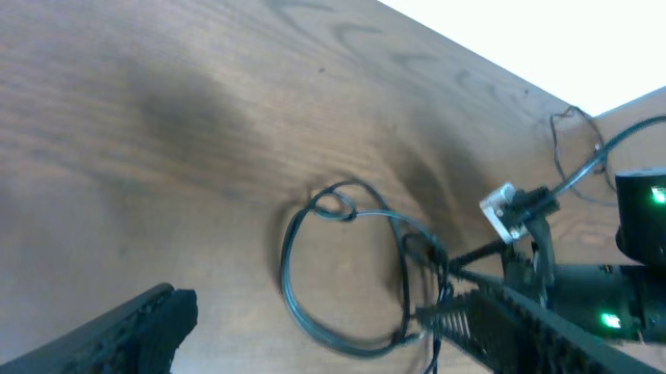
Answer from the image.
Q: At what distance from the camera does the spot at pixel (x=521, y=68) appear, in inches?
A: roughly 27.7 in
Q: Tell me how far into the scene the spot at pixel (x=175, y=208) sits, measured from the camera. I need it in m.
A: roughly 0.268 m
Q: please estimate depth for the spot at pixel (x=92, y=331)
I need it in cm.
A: roughly 6.6 cm
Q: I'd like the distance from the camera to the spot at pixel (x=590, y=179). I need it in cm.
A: roughly 74.0 cm
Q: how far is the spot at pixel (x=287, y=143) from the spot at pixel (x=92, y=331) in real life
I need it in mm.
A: roughly 288 mm
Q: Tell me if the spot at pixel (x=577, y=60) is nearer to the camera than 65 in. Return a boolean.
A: true
